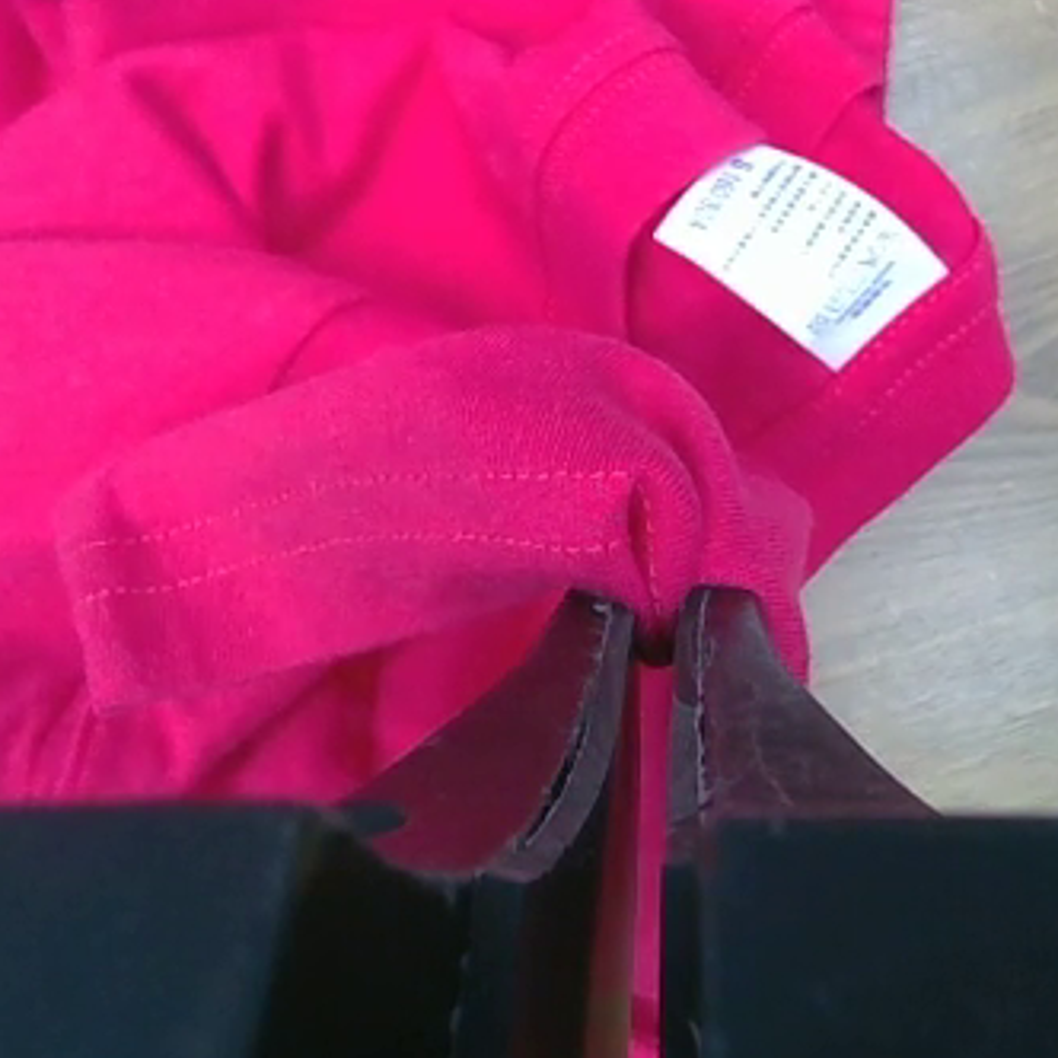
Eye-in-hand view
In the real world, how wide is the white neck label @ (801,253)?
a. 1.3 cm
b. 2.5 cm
b. 2.5 cm
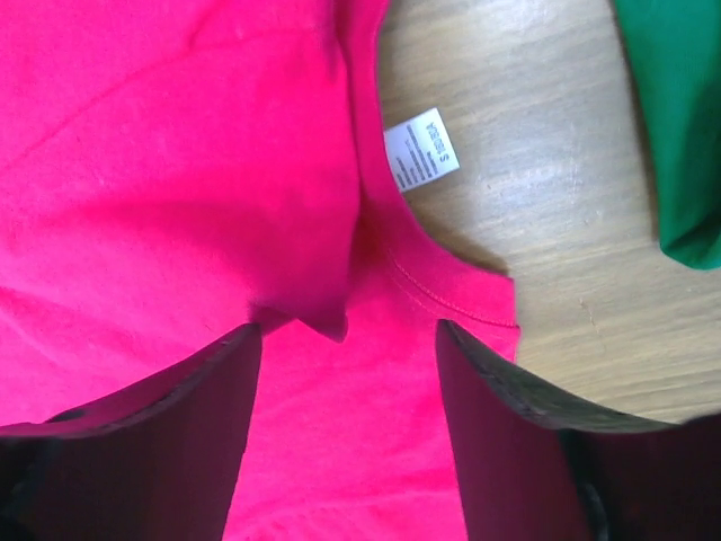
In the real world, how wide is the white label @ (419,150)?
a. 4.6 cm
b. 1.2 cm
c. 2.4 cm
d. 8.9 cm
c. 2.4 cm
